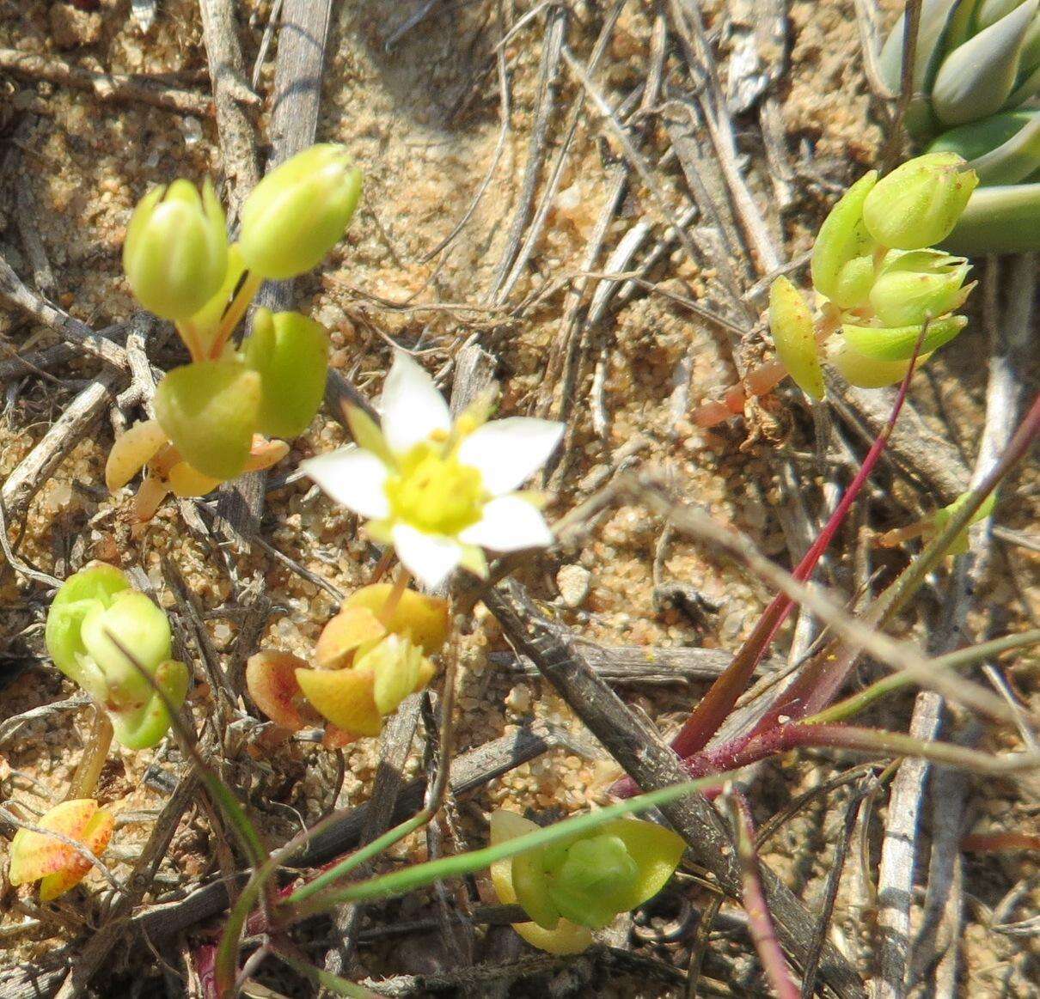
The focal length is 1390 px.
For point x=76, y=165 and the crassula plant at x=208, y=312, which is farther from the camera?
point x=76, y=165

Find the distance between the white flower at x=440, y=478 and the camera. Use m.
0.053 m

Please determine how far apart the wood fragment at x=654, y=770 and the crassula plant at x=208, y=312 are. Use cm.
2.7 cm

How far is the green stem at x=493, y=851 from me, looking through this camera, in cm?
5.1 cm

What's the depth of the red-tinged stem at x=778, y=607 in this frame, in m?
0.062 m

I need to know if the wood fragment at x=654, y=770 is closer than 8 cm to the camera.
yes

